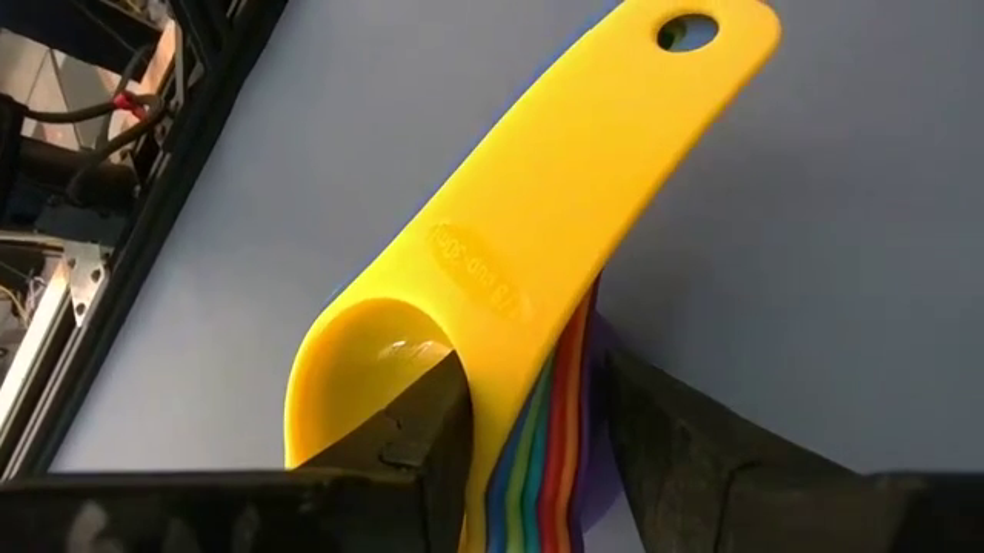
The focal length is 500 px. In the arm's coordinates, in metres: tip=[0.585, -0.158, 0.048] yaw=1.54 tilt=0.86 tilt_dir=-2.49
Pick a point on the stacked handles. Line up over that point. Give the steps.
Stacked handles: at (552, 403)
Going straight down, the gripper lands at: (542, 367)
Offset right in the image ≈ 0.006 m
Offset up in the image ≈ -0.009 m
Image right, in the arm's axes = (cos(yaw), sin(yaw)) = (cos(1.54), sin(1.54)) = (0.031, 1.000)
Image up, in the arm's axes = (-sin(yaw), cos(yaw)) = (-1.000, 0.031)
Move = offset right · image right + offset up · image up = 0.006 · (0.031, 1.000) + (-0.009) · (-1.000, 0.031) = (0.009, 0.006) m
New position = tip + move = (0.585, -0.158) + (0.009, 0.006) = (0.594, -0.152) m
Length of the move = √(0.009² + 0.006²) = 0.011 m
Lined up before the move (within 0.02 m)? 0.011 < 0.02, so yes
